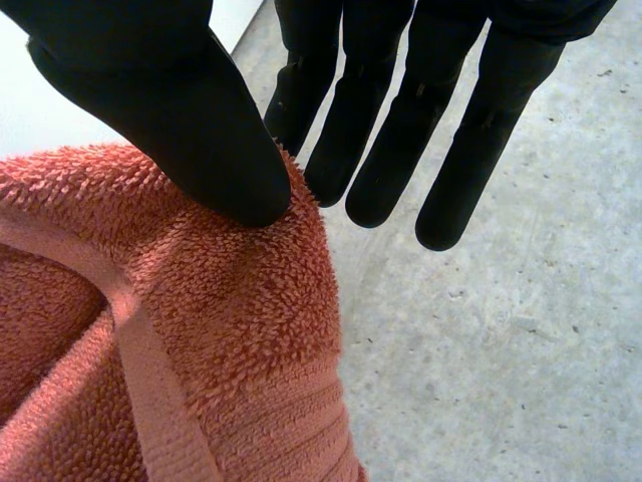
- The spot at (x=446, y=263) — depth?
- In camera coordinates, the spot at (x=446, y=263) has a depth of 727 mm.
- How far is the spot at (x=409, y=284) from where the picture was taken?
- Along the camera's viewing axis, the spot at (x=409, y=284) is 735 mm out.
- Could you figure out which of the spot at (x=494, y=176) and the spot at (x=615, y=423) is farther away?
- Checking the spot at (x=494, y=176) against the spot at (x=615, y=423), the farther from the camera turns out to be the spot at (x=494, y=176).
- Can you tell if the spot at (x=402, y=298) is more than 1000 mm away from the camera?
- Nope
- What's the range from the camera to the spot at (x=446, y=416)?
- The range from the camera to the spot at (x=446, y=416) is 653 mm.
- From the camera, how far is the spot at (x=439, y=287)?
- Relative to the camera, the spot at (x=439, y=287) sits at a depth of 719 mm.
